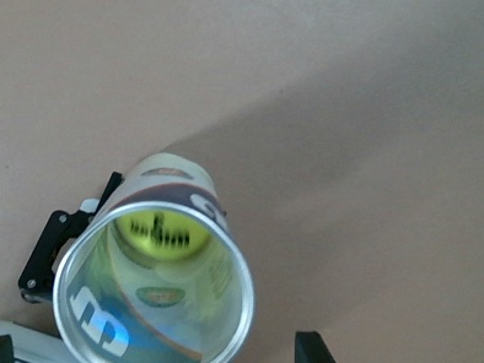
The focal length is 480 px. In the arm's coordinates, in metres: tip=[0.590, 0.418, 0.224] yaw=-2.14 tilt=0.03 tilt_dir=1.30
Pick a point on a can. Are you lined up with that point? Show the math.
Can: at (155, 298)
Spot straight below the gripper: (173, 245)
Error right in the picture ~ -0.008 m
Error up in the picture ~ -0.018 m
Picture right, in the arm's axes = (cos(yaw), sin(yaw)) = (cos(-2.14), sin(-2.14)) = (-0.539, -0.842)
Picture up, in the arm's axes = (-sin(yaw), cos(yaw)) = (0.842, -0.539)
Move = error right * picture right + error up * picture up = -0.008 * (-0.539, -0.842) + (-0.018) * (0.842, -0.539) = (-0.011, 0.016) m
New position = tip + move = (0.590, 0.418) + (-0.011, 0.016) = (0.579, 0.434) m
Length of the move = sqrt((-0.011)**2 + 0.016**2) = 0.019 m
Lined up (within 0.02 m)? 0.019 < 0.02, so yes
